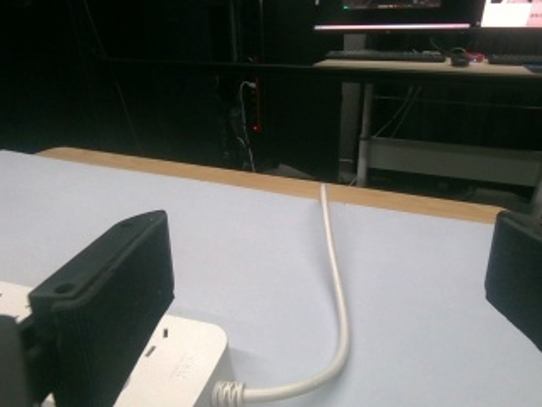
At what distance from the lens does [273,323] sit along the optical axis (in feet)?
0.889

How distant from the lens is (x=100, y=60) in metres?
1.439

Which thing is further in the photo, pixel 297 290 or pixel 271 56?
pixel 271 56

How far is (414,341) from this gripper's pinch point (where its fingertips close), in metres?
0.186

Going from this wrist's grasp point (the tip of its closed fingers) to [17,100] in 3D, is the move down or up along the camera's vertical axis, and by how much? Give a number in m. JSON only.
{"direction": "up", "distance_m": 0.328}

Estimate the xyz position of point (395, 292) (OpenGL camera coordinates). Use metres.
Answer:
(0.102, -0.073, -0.296)

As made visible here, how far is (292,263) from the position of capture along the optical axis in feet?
1.104

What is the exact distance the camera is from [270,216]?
0.418 meters

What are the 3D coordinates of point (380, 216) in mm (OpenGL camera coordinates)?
(125, -14, -413)

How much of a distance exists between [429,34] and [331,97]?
668mm

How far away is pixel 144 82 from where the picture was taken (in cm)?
159.3

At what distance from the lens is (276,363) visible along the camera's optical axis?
0.238 m

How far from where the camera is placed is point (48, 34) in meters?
1.234

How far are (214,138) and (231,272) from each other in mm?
1576

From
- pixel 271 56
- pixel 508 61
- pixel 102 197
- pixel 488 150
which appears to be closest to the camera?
pixel 102 197

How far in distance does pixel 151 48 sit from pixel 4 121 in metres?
0.649

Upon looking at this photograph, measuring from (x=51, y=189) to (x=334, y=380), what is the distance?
0.457m

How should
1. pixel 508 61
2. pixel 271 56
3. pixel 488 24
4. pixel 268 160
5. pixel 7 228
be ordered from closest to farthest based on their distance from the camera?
pixel 7 228 → pixel 508 61 → pixel 488 24 → pixel 271 56 → pixel 268 160

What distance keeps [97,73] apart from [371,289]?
147.5 centimetres

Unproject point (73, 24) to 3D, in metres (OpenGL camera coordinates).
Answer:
(-0.688, 0.625, -1.309)

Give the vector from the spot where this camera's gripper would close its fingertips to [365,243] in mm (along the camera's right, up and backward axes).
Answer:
(80, -33, -251)

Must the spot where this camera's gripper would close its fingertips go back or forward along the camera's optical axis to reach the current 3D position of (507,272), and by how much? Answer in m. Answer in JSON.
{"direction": "back", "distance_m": 0.028}

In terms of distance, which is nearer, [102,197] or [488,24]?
[102,197]

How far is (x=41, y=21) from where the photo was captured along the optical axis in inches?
47.54

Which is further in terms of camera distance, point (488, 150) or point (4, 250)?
point (488, 150)

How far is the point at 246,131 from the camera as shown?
226.9 centimetres

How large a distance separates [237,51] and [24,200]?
6.170ft
